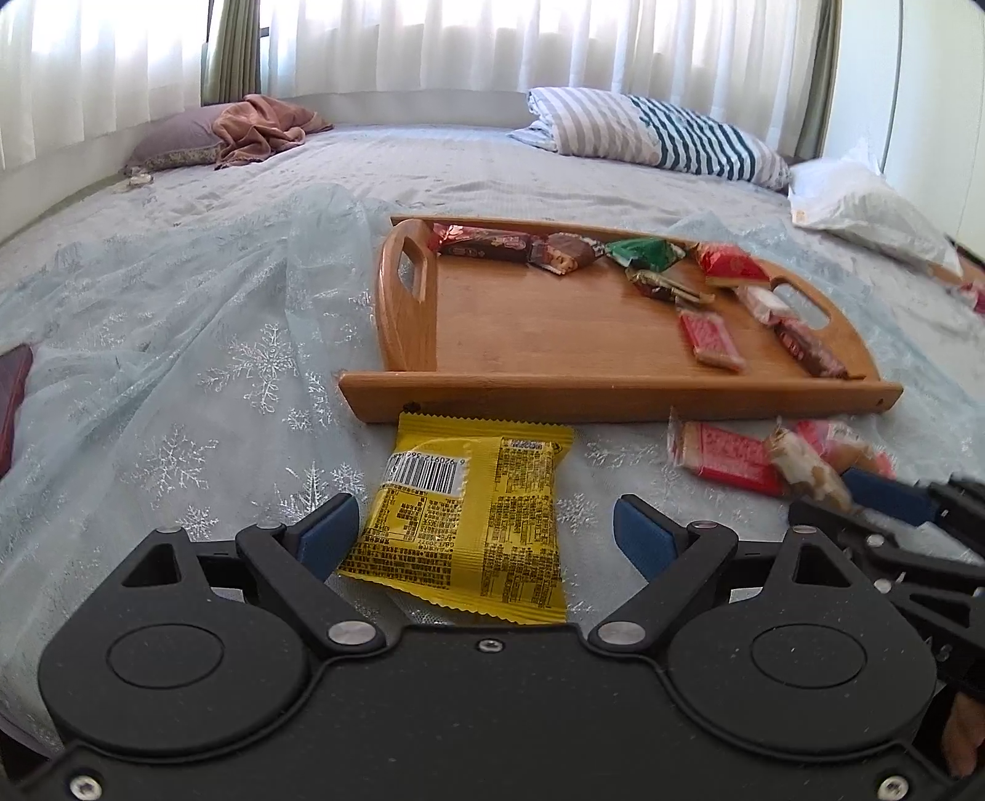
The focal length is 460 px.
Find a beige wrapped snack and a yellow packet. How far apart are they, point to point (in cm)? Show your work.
Beige wrapped snack: pixel (807, 472), depth: about 17.4 cm
Yellow packet: pixel (474, 512), depth: about 15.6 cm
Gap in the image plane: about 15.2 cm
Depth gap = 17.4 - 15.6 = 1.8 cm
Total distance = sqrt(gap in the image plane^2 + depth gap^2) = sqrt(15.2^2 + 1.8^2) = 15.3 cm
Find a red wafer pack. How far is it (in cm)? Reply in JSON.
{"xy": [727, 456], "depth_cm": 19.6}
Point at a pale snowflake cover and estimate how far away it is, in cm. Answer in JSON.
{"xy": [216, 370], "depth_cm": 22.2}
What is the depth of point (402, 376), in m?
0.200
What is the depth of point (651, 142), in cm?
112.2
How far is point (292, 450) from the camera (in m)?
0.186
